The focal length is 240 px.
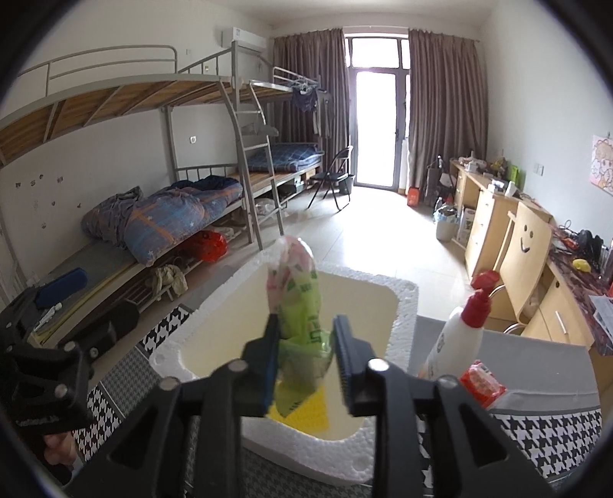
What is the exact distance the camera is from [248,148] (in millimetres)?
1586

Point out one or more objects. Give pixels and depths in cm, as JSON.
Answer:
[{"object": "white foam box", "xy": [405, 306], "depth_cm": 18.1}, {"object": "red packet", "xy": [480, 383], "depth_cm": 22.4}, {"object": "red pump", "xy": [455, 337], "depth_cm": 18.1}]

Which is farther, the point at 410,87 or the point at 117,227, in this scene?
the point at 410,87

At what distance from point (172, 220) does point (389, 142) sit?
324.2 centimetres

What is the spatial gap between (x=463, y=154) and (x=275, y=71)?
8.884 ft

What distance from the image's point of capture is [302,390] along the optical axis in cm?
9.9

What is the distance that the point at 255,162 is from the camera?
2.93 m

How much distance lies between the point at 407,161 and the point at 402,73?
1.44m

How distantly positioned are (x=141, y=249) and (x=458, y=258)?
2419mm

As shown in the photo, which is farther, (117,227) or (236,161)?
(236,161)

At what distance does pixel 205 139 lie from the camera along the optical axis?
2.39 metres

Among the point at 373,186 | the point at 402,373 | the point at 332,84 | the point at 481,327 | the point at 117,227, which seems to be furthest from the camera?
the point at 373,186

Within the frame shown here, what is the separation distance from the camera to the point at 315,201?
10.046 feet

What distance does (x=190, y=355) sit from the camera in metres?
0.16

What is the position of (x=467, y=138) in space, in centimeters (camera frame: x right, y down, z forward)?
(228.8, -174.3, 243.0)

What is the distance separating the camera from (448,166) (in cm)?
266.7

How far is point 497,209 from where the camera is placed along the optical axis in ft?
3.78

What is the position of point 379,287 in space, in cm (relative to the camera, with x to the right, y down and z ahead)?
(6.6, 2.5, 20.7)
